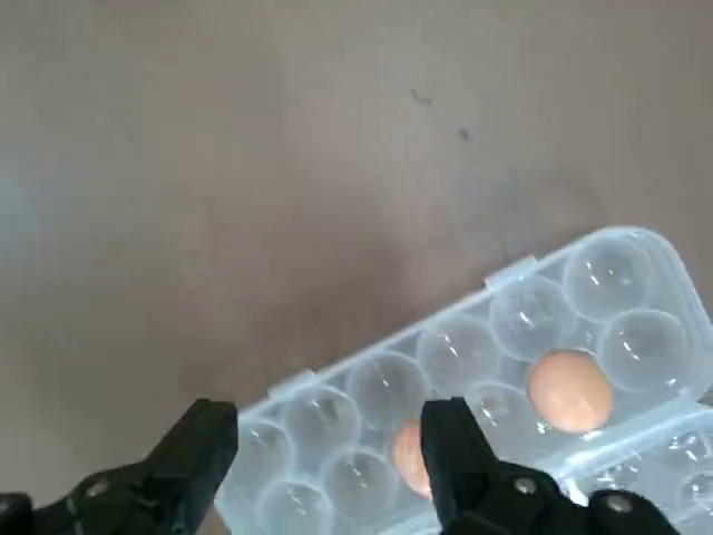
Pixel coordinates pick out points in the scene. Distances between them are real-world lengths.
- point-to-point distance the point at (479, 304)–the point at (565, 415): 75 millimetres
- viewer distance to the point at (461, 110): 264 millimetres
- the point at (124, 497) depth (from camera): 86 millimetres
- distant one of the point at (479, 304), the point at (222, 266): The point at (222, 266)
- distance camera to the point at (565, 415): 234 millimetres
